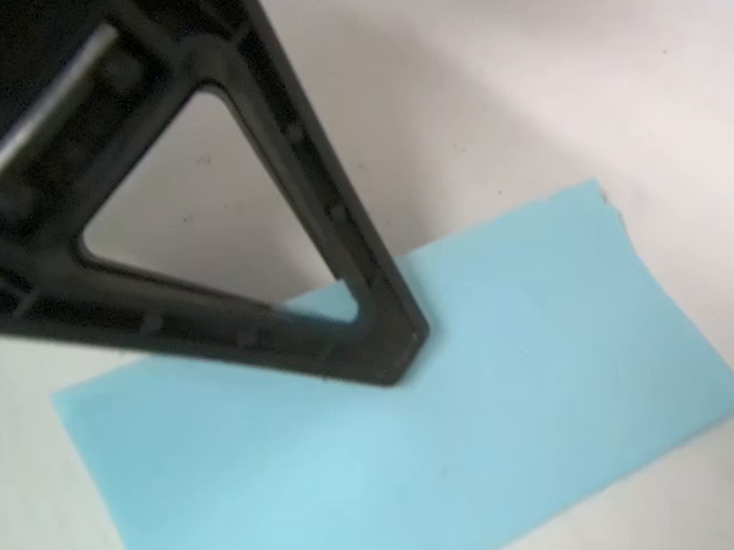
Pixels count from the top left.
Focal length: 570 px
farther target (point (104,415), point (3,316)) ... Point (104,415)
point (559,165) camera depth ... 15.0 cm
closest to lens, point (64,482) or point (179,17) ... Point (179,17)
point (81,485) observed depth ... 13.1 cm
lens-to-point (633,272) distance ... 12.7 cm
